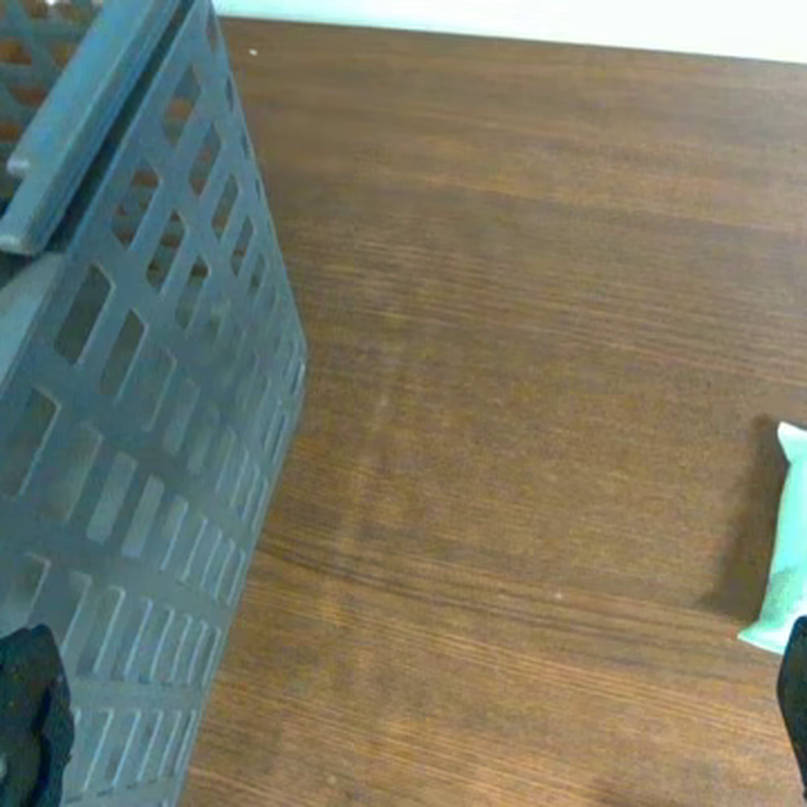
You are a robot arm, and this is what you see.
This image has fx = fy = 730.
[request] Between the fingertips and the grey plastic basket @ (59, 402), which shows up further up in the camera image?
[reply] The grey plastic basket @ (59, 402) is further up in the camera image.
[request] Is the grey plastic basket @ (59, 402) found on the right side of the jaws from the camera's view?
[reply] No
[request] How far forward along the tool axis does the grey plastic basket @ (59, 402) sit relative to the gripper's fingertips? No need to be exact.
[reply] 9 centimeters along the approach axis.
